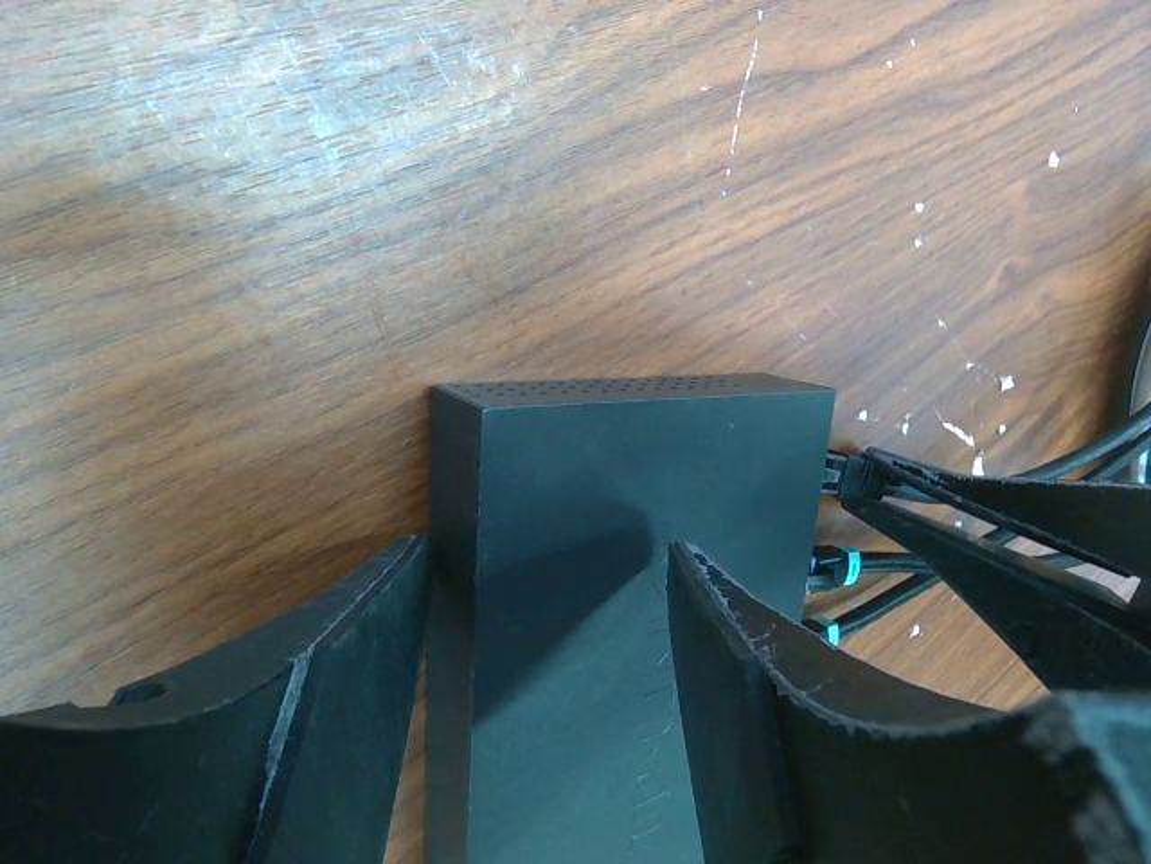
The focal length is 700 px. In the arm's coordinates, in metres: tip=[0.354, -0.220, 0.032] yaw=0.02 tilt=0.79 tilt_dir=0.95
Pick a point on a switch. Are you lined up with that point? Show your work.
Switch: pixel (614, 521)
Spot straight below the gripper: (548, 553)
Error right in the image ≈ 0.012 m
Error up in the image ≈ 0.007 m
Image right, in the arm's axes = (cos(yaw), sin(yaw)) = (cos(0.02), sin(0.02)) = (1.000, 0.020)
Image up, in the arm's axes = (-sin(yaw), cos(yaw)) = (-0.020, 1.000)
Move = error right × image right + error up × image up = 0.012 × (1.000, 0.020) + 0.007 × (-0.020, 1.000) = (0.012, 0.007) m
New position = tip + move = (0.354, -0.220) + (0.012, 0.007) = (0.366, -0.213) m
Distance to move = √(0.012² + 0.007²) = 0.014 m
Lined up (within 0.02 m)? 0.014 < 0.02, so yes
